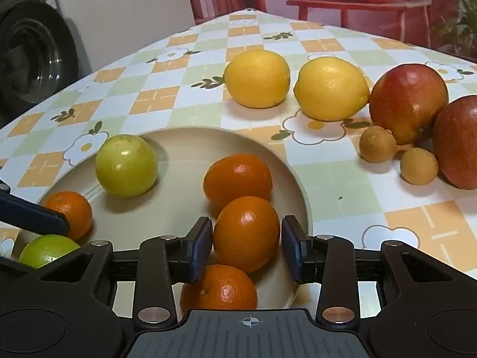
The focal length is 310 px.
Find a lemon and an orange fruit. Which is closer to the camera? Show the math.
Lemon: pixel (329, 90), depth ≈ 24.1 cm
Orange fruit: pixel (225, 287), depth ≈ 11.5 cm
Compare the depths: 11.5 < 24.1
Closer to the camera: orange fruit
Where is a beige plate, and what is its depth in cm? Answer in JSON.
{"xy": [169, 209], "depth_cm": 20.8}
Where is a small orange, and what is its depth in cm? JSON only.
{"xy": [71, 204], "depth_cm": 18.5}
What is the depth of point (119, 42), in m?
1.197
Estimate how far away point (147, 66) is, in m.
0.448
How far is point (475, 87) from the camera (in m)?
0.288
